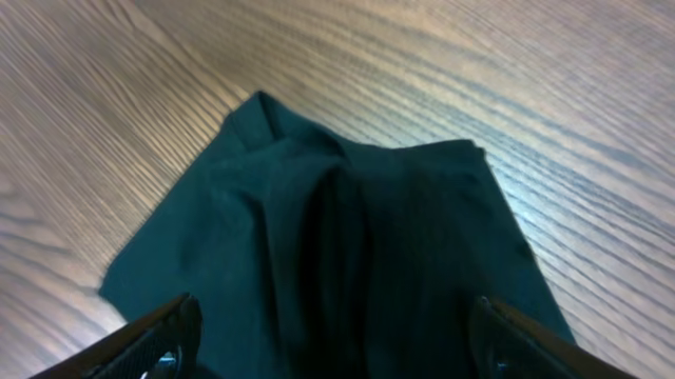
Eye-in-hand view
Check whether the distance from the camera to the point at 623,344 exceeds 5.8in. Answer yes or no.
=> Yes.
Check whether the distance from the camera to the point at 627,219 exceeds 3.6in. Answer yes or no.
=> Yes.
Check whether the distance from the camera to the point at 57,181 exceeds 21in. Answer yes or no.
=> No.
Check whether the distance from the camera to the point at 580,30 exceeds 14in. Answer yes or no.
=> No.
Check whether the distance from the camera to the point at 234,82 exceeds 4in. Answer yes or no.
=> Yes.
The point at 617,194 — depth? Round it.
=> 20cm.
